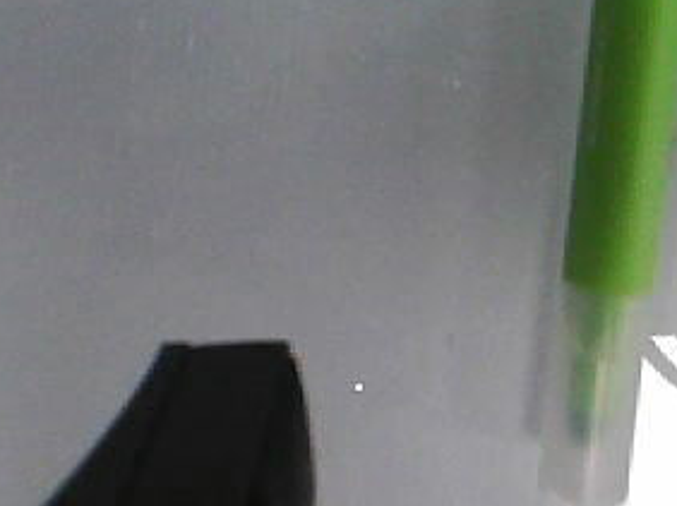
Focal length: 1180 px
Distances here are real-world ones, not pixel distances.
Euclidean the point at (147, 473)–the point at (666, 101): 0.126 m.
the point at (22, 291) distance from lens: 0.219 m.
the point at (147, 473) distance from viewpoint: 0.098 m.
camera-to-point at (666, 101) distance: 0.194 m.
the point at (272, 193) camera depth: 0.211 m.
